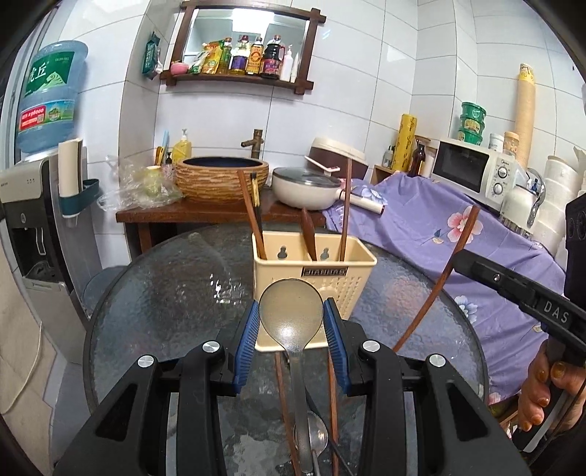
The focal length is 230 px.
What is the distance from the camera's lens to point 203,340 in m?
0.292

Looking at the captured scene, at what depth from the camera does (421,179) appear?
94.8 cm

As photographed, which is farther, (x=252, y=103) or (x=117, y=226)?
(x=252, y=103)

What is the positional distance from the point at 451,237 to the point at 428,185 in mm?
312

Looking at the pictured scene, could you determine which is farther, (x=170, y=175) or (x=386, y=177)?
(x=386, y=177)

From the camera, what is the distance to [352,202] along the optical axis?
82.9 centimetres

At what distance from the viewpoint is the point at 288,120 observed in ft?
3.433

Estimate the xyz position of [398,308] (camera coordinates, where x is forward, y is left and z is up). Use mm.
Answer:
(420, -221, -129)

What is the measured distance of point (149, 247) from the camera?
2.397 feet

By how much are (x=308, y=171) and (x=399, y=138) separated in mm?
642

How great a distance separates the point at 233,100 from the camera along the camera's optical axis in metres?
0.924

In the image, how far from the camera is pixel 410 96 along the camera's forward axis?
1.090 metres

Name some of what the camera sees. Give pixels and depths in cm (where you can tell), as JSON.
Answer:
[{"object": "mirror", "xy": [252, 33]}, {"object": "white tiles", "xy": [421, 90], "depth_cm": 99.6}]

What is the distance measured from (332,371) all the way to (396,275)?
0.358 m

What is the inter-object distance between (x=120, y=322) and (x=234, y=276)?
0.246 m

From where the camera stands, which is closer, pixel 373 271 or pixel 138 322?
pixel 138 322

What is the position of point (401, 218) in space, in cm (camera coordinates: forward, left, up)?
(82.3, -43.5, 11.2)

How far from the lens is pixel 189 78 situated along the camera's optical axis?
760 mm
